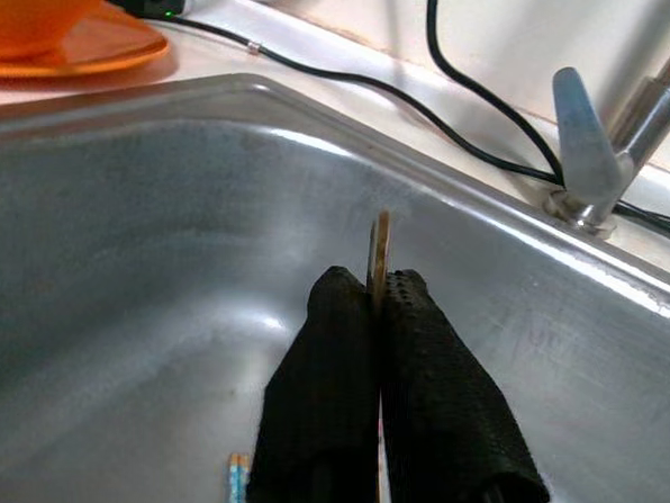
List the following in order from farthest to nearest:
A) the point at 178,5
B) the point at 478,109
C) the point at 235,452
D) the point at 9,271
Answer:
the point at 178,5
the point at 478,109
the point at 235,452
the point at 9,271

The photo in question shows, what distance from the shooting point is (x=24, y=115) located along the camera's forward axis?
0.763ft

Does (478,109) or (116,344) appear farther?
(478,109)

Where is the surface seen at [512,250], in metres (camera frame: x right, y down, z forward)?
(0.098, -0.001, 0.249)

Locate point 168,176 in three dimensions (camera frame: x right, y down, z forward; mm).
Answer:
(-103, -46, 279)

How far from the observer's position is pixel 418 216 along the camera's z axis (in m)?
0.267

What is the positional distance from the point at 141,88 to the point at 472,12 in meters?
0.239

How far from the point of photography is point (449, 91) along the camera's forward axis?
0.353 m

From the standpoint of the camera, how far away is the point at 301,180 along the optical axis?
307mm

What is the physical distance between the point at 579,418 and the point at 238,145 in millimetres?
260

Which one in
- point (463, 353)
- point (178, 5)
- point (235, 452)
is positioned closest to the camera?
point (463, 353)

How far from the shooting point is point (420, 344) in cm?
6.9

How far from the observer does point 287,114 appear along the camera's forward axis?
1.051 ft

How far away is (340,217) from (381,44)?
0.579ft

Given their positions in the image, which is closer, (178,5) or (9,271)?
(9,271)

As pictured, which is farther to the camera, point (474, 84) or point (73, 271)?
point (474, 84)

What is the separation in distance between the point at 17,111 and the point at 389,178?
204mm

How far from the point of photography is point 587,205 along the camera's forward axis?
0.280m

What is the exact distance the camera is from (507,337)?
0.251 meters

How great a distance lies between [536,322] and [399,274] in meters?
0.179

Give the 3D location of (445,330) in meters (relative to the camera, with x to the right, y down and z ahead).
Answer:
(0.018, 0.013, 0.075)

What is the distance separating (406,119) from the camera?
1.209ft

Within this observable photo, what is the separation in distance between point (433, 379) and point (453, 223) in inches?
8.25
